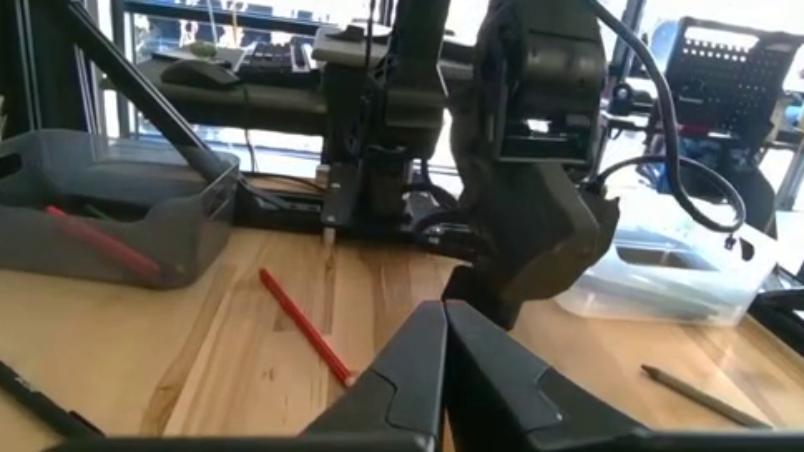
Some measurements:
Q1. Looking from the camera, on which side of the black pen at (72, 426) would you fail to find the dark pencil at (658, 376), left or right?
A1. Left.

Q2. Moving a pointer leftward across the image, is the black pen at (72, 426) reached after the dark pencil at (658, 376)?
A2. Yes.

